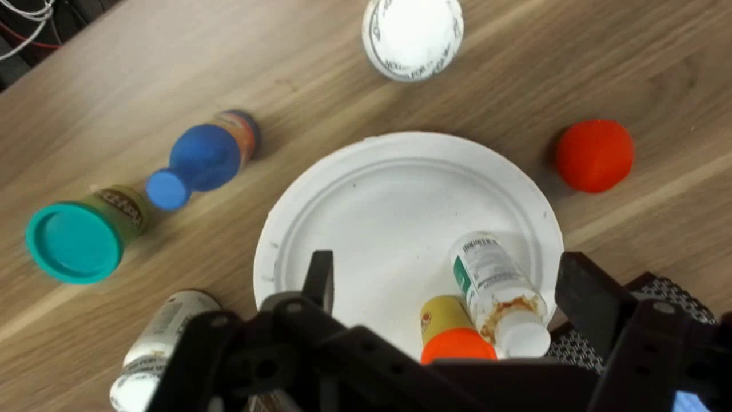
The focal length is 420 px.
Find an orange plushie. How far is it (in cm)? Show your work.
Pixel: (593, 159)
Opposite edges: (594, 120), (594, 192)
Size in pixels = 192 - 120 = 72 px
Actual size: about 4.3 cm
Distance = focal length * actual size / size in pixels = 420 * 4.3 / 72 = 25.1 cm
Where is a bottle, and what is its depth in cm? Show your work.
Pixel: (506, 306)
Opposite edges: (472, 319), (525, 278)
Size in pixels = sqrt((525 - 472)^2 + (319 - 278)^2) = 67 px
Actual size: about 3.9 cm
Distance = focal length * actual size / size in pixels = 420 * 3.9 / 67 = 24.4 cm
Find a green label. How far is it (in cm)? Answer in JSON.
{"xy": [458, 269], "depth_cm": 28.6}
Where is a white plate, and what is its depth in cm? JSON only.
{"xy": [413, 187], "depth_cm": 28.8}
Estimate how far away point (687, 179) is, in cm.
29.3
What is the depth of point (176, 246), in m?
0.303
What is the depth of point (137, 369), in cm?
24.3
